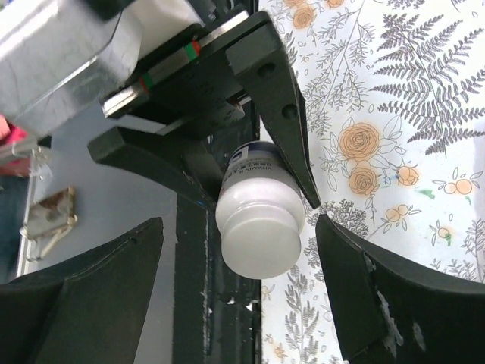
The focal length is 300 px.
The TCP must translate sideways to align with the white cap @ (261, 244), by 0.4 inches to the right.
